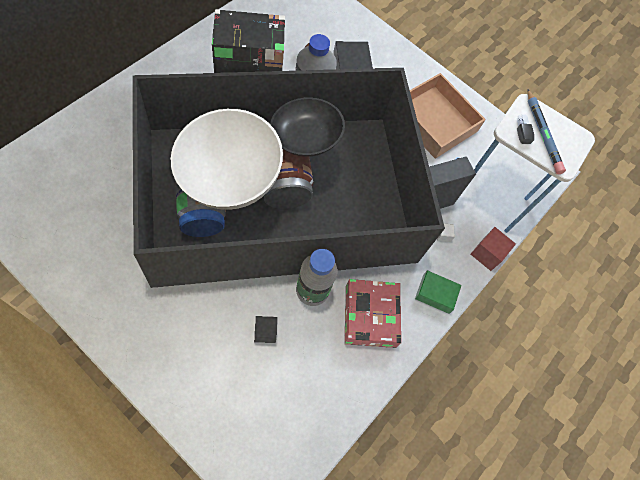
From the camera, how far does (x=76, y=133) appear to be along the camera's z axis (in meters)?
0.808

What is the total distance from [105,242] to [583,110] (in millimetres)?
1703

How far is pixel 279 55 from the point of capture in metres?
0.725

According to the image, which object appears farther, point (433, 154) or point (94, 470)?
point (433, 154)

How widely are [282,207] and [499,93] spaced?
1332 millimetres

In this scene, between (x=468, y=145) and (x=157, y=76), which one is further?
(x=468, y=145)

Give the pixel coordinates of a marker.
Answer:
[546,134]

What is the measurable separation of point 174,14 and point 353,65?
394 millimetres

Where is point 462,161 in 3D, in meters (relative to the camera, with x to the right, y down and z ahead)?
(0.201, -0.111, 0.757)

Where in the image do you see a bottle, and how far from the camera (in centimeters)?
(316,277), 66.0 centimeters

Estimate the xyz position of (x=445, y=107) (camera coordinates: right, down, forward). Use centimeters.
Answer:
(21.3, -22.5, 91.0)

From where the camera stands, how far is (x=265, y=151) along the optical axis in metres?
0.726

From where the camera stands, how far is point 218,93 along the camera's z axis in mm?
767

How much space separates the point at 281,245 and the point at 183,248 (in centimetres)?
11.6

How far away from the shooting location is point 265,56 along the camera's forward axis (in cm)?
72.7

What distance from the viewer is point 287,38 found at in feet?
3.063

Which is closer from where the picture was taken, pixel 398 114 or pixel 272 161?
pixel 272 161

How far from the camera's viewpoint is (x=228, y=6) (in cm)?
94.7

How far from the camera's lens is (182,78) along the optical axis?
0.728 metres
